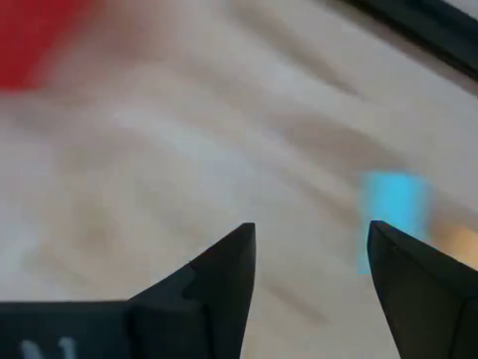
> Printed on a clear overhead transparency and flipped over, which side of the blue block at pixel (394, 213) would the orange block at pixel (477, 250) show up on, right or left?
left
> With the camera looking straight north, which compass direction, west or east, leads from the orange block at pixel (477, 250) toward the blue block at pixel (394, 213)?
west
